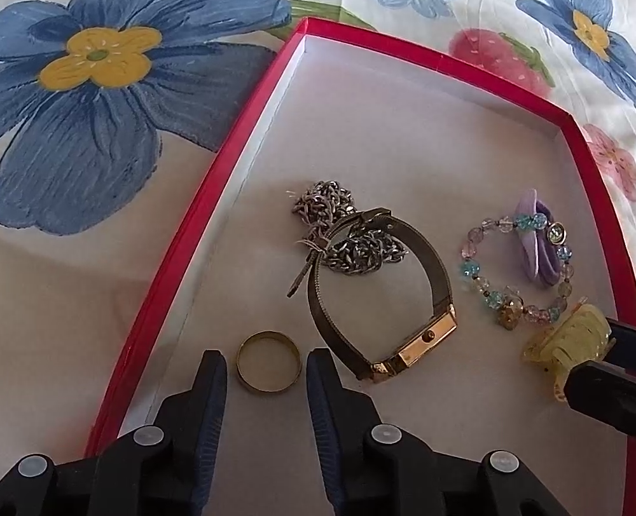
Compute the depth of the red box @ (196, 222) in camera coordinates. about 13.2 centimeters
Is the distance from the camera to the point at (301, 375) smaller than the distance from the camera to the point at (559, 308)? yes
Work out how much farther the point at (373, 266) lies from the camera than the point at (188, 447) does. about 8.8 centimeters
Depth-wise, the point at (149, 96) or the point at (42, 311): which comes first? the point at (42, 311)
